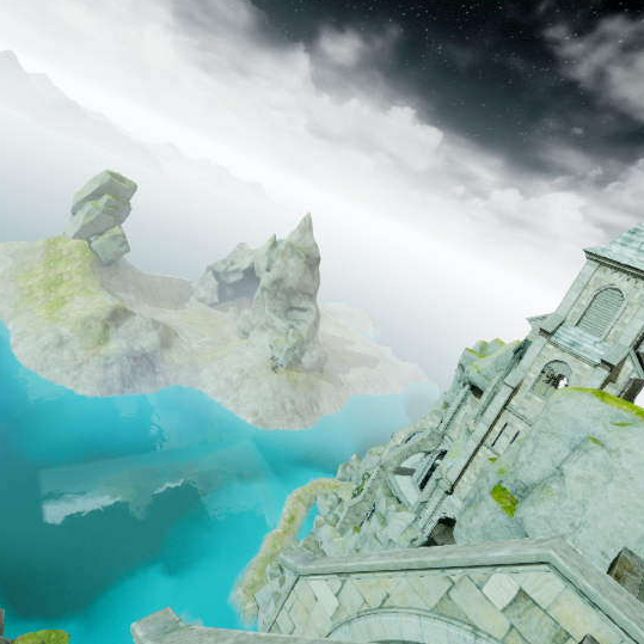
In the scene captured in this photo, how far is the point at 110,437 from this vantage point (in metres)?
53.6

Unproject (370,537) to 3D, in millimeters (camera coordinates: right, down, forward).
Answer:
(4493, 20000, 37287)

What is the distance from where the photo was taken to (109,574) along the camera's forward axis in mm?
40614

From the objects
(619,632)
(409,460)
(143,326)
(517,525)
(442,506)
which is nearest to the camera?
(619,632)

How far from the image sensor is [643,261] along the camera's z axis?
1012 inches

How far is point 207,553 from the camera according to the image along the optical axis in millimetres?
43935

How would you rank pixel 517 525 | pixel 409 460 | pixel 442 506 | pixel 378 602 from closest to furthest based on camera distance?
pixel 378 602
pixel 517 525
pixel 442 506
pixel 409 460

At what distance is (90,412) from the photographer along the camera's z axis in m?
53.6

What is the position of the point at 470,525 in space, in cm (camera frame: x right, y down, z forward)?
(473, 648, 1286)

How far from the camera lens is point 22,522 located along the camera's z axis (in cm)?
4420

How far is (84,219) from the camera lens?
7105 centimetres

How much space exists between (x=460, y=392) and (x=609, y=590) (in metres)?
37.9

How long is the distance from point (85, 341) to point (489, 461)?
61.5m

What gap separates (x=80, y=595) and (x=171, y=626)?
41070 mm

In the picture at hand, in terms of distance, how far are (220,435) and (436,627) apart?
58619 mm

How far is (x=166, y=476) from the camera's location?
176 ft

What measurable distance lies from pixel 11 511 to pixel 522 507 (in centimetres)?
5552

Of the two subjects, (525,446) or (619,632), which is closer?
(619,632)

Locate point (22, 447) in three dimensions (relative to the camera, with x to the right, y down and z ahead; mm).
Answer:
(-37337, 15442, 47608)

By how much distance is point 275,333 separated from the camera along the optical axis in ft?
252

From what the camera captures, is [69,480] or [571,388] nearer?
[571,388]

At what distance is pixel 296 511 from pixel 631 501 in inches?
1891

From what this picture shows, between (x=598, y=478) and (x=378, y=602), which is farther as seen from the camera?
(x=598, y=478)
